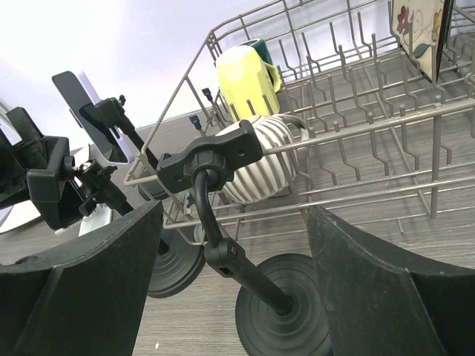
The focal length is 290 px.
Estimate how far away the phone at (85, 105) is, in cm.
38.9
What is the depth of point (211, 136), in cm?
20.2
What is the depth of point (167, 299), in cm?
36.0
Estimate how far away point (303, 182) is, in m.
0.385
